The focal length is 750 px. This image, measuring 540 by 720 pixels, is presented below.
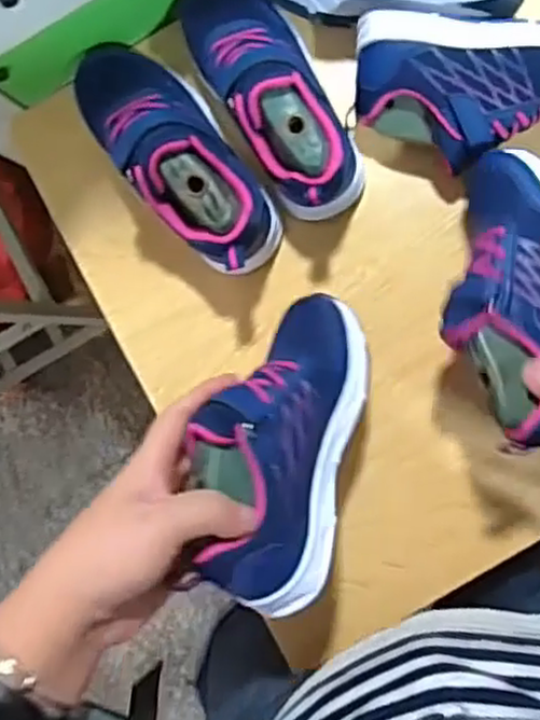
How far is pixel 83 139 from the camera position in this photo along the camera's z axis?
1.912 ft

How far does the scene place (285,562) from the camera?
1.453 ft

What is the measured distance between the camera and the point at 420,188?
552 millimetres

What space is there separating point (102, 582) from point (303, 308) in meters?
0.215

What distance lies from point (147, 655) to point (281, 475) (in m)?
1.069

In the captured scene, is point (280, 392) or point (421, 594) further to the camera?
point (421, 594)

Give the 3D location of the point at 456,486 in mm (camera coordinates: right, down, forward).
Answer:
(132, 87, 547)

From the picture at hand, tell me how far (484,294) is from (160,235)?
25.8 centimetres

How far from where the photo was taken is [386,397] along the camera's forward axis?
21.93 inches

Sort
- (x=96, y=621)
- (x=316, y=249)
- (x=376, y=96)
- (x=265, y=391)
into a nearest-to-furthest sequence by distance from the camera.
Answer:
(x=96, y=621)
(x=265, y=391)
(x=376, y=96)
(x=316, y=249)

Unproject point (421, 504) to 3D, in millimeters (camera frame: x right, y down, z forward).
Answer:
(108, 100, 550)

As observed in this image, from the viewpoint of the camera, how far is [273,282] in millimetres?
563

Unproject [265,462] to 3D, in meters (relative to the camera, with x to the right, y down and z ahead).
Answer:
(-0.002, 0.056, 0.442)

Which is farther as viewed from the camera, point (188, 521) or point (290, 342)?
point (290, 342)

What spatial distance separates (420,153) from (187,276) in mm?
200

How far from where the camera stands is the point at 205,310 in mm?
574

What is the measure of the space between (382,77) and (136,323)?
0.258m

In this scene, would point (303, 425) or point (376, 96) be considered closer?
point (303, 425)

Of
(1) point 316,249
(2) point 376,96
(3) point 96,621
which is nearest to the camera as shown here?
(3) point 96,621

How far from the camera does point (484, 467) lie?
54.6cm

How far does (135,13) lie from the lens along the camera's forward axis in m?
0.547

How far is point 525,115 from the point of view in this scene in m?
0.492

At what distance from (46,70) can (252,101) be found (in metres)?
0.179
